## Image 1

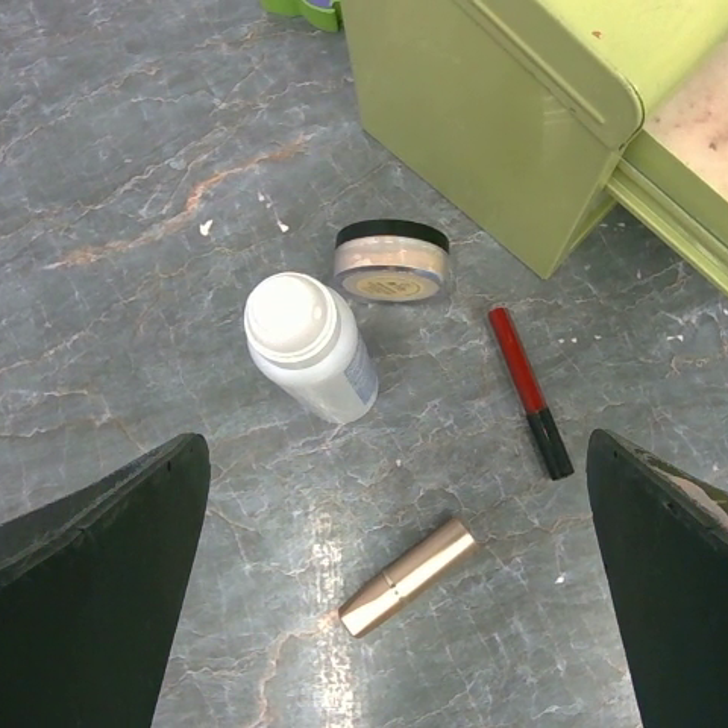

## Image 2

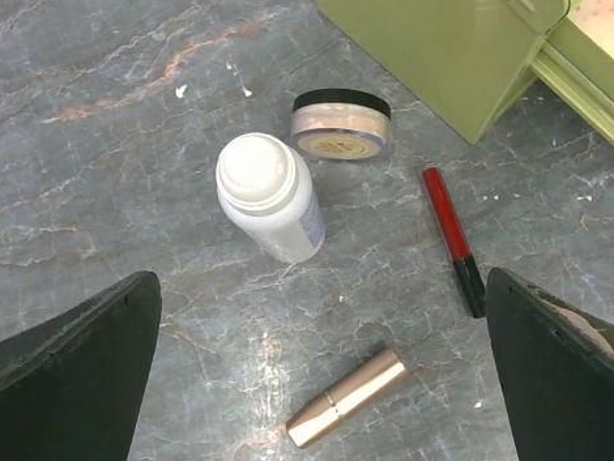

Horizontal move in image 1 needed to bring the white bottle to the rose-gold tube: right.
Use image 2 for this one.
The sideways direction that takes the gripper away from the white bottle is right.
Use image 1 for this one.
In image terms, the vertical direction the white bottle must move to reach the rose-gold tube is down.
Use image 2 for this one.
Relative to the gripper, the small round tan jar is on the right.
